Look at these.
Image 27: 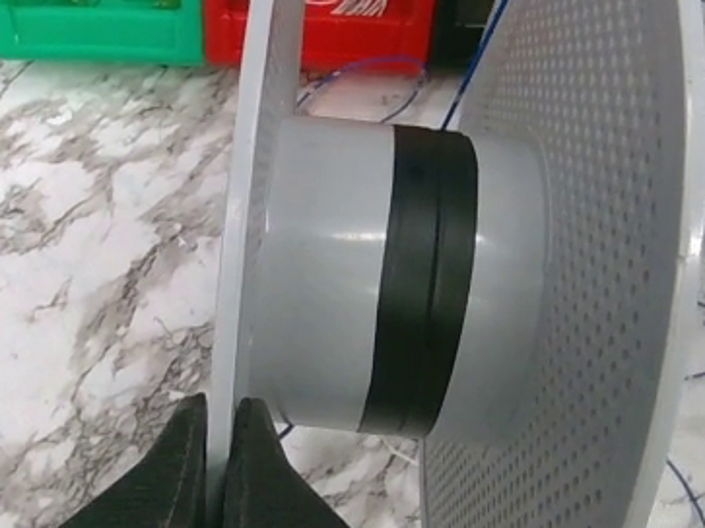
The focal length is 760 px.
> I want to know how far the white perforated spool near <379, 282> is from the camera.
165 millimetres
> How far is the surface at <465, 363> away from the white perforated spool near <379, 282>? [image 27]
27 millimetres
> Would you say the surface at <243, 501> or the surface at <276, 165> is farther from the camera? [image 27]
the surface at <276, 165>
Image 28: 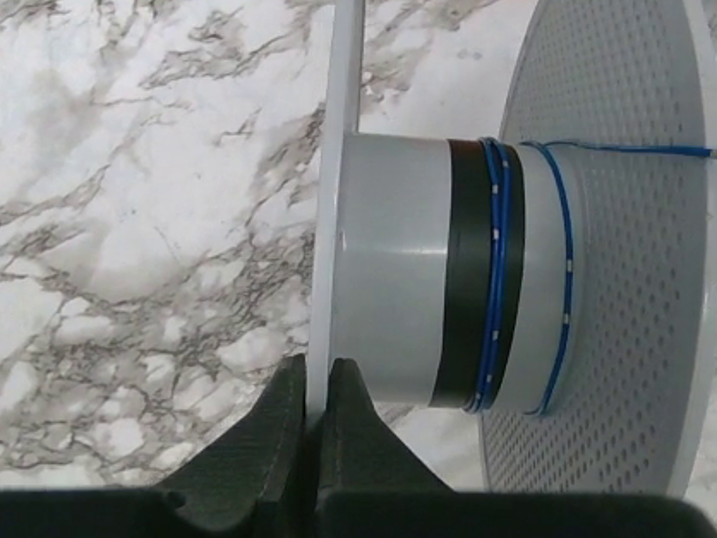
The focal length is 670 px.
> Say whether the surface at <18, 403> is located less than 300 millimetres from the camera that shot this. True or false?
false
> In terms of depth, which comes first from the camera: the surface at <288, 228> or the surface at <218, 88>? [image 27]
the surface at <288, 228>
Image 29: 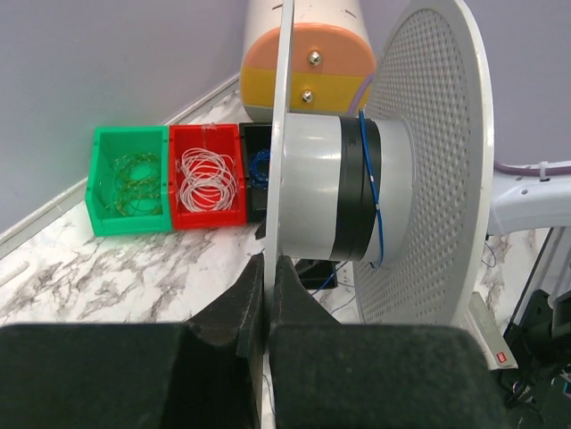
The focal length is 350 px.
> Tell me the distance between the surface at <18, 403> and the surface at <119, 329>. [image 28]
75 millimetres
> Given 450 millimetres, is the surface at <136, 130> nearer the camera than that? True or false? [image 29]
false
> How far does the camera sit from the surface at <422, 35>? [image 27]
418 millimetres
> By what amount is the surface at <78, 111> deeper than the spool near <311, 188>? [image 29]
385 millimetres
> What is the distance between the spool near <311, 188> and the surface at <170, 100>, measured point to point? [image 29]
630 millimetres
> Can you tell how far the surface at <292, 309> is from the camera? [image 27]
164 millimetres
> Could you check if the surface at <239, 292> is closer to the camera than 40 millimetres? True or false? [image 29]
false
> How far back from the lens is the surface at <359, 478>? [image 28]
80 millimetres
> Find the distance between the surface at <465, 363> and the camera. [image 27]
170 millimetres
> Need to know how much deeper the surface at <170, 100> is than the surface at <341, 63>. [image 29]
135 millimetres
